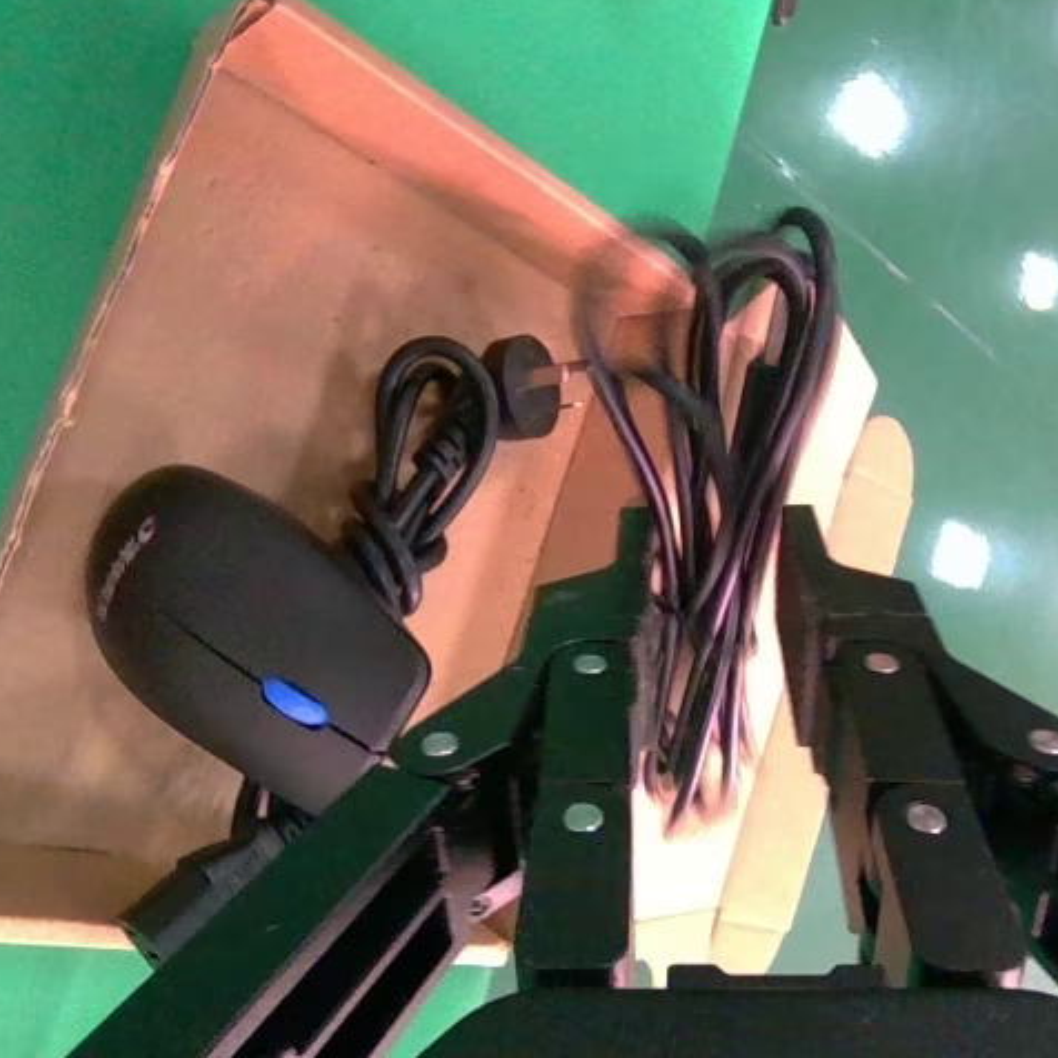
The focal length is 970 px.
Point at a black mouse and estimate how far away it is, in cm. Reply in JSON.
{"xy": [247, 636], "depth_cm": 25.3}
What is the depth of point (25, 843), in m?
0.25
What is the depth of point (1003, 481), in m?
1.80
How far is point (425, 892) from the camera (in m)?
0.09
